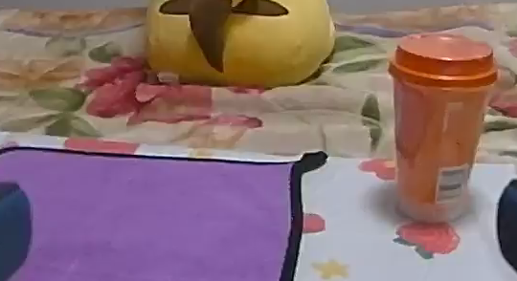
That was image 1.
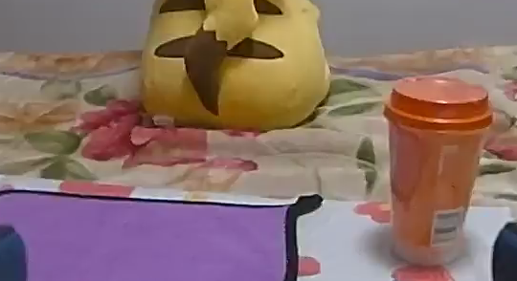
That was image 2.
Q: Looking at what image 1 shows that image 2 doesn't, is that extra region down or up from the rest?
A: down
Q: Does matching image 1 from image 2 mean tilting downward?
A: yes
